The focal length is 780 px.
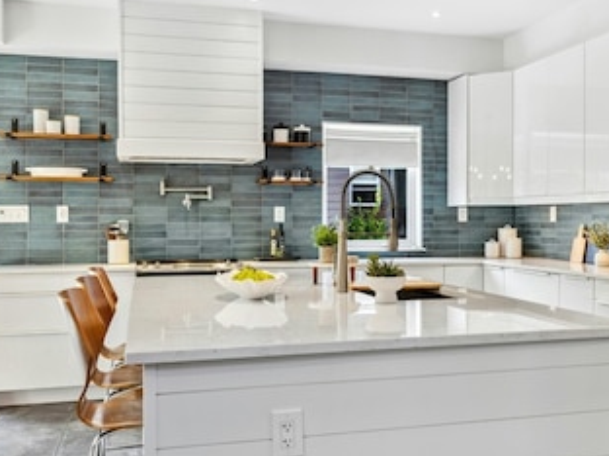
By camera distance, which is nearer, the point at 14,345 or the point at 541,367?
the point at 541,367

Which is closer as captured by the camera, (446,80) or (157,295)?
(157,295)

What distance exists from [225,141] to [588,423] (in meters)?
3.98

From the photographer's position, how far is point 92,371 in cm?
247

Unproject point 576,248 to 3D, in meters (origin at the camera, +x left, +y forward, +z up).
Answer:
(-1.93, 5.39, -0.14)

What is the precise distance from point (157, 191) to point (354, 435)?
14.3ft

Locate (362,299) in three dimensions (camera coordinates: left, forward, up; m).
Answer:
(-0.22, 2.95, -0.27)

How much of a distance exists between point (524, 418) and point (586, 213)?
3.79 meters

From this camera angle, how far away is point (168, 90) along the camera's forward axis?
5.60 meters

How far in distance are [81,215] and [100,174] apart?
1.11 feet

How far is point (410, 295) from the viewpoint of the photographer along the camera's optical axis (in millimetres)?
3140

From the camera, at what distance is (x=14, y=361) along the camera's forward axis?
17.3 feet

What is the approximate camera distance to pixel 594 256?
210 inches

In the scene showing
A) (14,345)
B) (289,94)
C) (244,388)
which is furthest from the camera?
(289,94)

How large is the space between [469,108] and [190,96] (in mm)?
2127

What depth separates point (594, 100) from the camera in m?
4.81

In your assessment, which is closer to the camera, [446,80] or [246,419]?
[246,419]

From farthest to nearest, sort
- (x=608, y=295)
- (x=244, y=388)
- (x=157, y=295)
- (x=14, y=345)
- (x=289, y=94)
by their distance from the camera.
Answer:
(x=289, y=94) → (x=14, y=345) → (x=608, y=295) → (x=157, y=295) → (x=244, y=388)

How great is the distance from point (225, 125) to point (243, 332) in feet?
12.4

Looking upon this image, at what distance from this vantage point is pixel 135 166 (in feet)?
19.8

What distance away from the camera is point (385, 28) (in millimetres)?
6039

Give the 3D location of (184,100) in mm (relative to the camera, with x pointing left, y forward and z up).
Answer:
(818, 5618, 874)

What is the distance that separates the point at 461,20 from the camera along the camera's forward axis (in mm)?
5783
